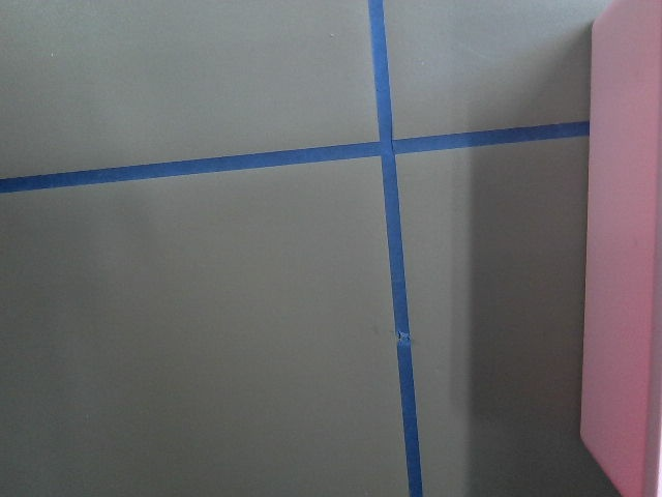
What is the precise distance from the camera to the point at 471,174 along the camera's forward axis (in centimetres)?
33.0

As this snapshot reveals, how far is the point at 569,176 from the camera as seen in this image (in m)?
0.328

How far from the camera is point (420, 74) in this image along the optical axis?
1.065 ft

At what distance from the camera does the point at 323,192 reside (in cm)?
33.5

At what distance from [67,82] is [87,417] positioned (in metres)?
0.243

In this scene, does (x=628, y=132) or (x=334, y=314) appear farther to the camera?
(x=334, y=314)

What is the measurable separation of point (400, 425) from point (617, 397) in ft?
0.464

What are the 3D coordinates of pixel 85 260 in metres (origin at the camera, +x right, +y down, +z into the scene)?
(-0.177, 0.007, 0.346)

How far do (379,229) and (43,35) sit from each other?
0.878ft

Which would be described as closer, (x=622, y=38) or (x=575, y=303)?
(x=622, y=38)

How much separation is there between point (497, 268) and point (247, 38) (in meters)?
0.233

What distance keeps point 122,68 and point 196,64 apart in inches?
2.02

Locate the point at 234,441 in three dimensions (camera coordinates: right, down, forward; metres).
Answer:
(-0.072, 0.141, 0.356)

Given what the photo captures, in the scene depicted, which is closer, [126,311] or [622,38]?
[622,38]

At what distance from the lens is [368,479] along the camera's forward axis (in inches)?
13.96

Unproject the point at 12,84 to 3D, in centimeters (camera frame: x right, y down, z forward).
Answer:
(-22.3, -11.7, 33.4)

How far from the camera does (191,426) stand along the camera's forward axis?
14.00 inches

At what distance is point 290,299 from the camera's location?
0.344 meters

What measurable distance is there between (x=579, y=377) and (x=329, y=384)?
0.178m

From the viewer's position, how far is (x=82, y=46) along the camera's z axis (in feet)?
1.083

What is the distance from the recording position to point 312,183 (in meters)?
0.335
